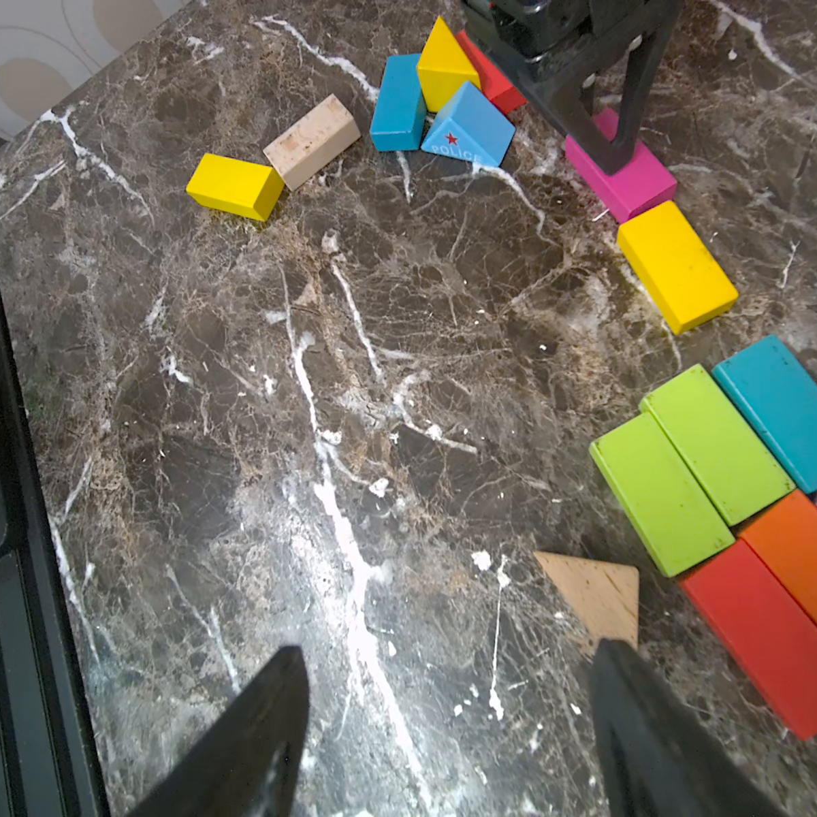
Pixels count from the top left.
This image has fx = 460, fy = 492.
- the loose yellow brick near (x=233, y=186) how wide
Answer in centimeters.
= 3.4
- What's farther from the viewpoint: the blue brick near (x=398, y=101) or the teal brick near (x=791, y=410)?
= blue brick
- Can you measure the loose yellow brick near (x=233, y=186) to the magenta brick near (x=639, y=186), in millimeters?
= 252
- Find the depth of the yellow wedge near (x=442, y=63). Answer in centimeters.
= 27.2
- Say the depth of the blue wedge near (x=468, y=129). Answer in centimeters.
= 26.6
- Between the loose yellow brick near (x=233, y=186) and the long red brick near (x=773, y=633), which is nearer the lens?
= long red brick
